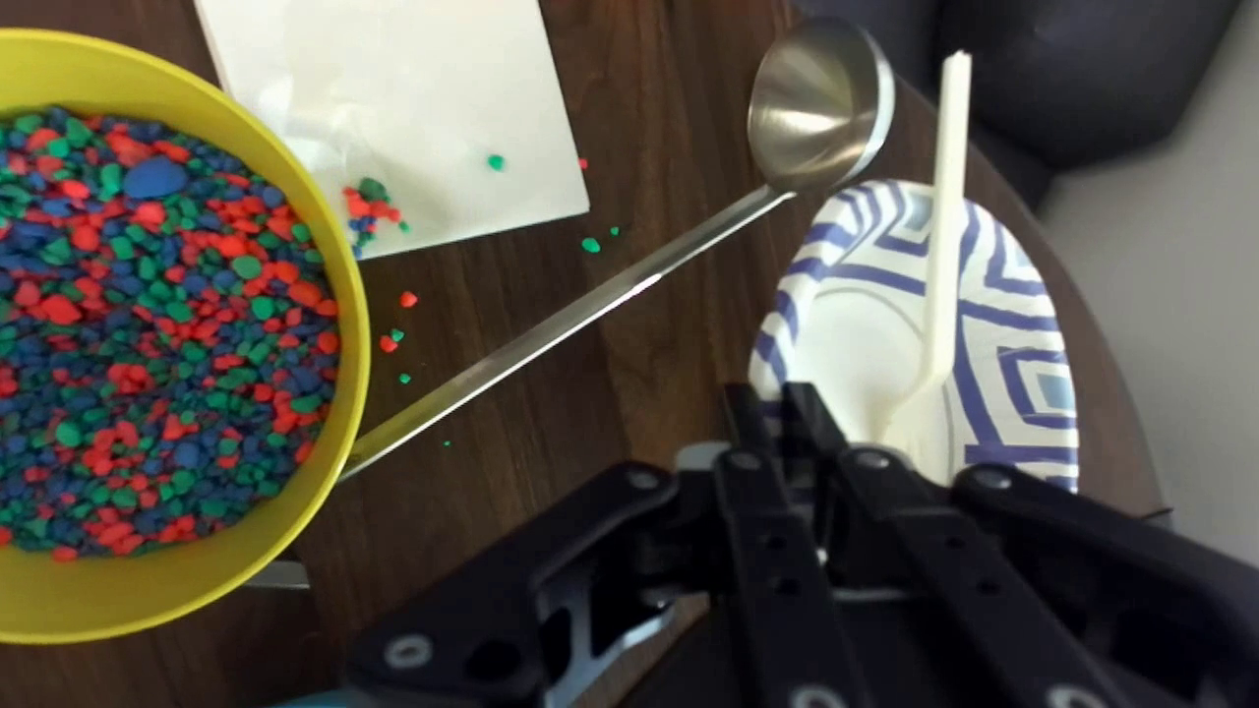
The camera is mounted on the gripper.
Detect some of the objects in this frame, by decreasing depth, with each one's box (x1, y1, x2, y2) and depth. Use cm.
black chair: [796, 0, 1240, 208], 86.7 cm
white napkin: [197, 0, 589, 258], 28.4 cm
metal ladle: [338, 20, 895, 482], 28.0 cm
colored gravel: [0, 108, 339, 560], 24.5 cm
blue stone: [172, 442, 201, 468], 23.9 cm
blue stone: [123, 155, 188, 200], 23.0 cm
yellow bowl: [0, 30, 370, 643], 22.5 cm

